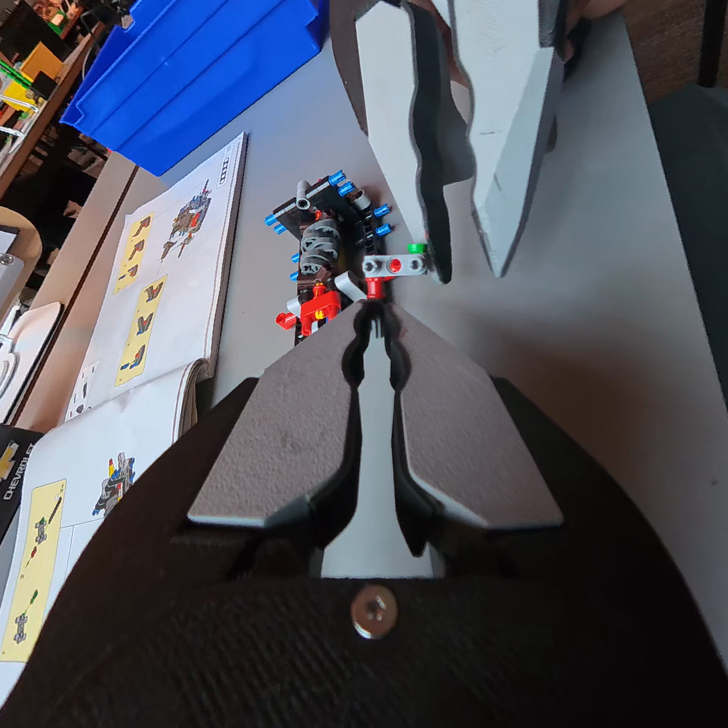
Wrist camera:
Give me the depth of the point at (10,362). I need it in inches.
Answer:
19.9 inches
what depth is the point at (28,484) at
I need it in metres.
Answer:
0.316 metres
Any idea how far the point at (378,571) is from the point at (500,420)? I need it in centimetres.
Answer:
10.0 centimetres
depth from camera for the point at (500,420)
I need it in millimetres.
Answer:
83 millimetres
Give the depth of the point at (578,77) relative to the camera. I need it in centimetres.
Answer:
18.1 centimetres
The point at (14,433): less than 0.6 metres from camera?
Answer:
yes
